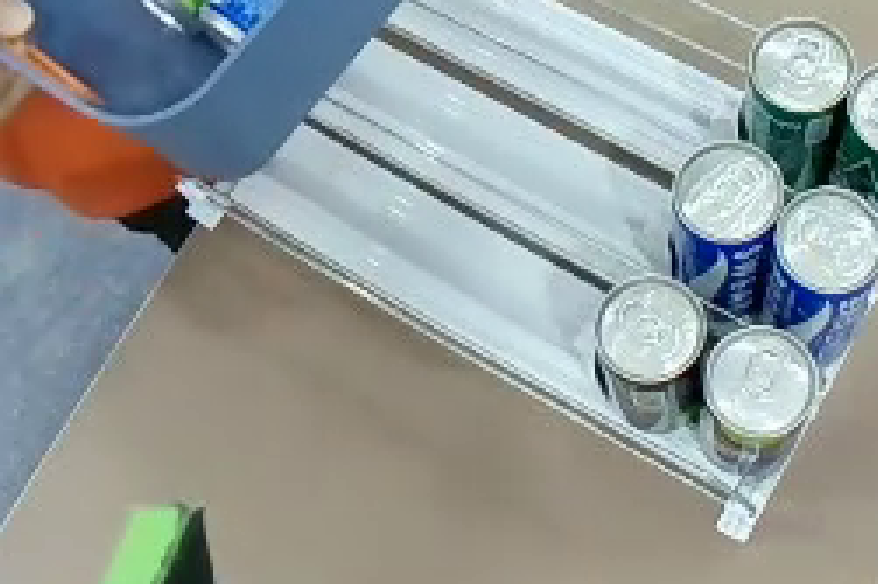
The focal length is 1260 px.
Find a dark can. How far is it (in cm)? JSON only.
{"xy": [652, 330], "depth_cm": 56.9}
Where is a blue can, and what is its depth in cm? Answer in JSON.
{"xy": [830, 257], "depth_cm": 55.9}
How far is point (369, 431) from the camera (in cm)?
68.5
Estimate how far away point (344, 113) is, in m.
0.763
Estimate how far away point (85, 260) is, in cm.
173.2
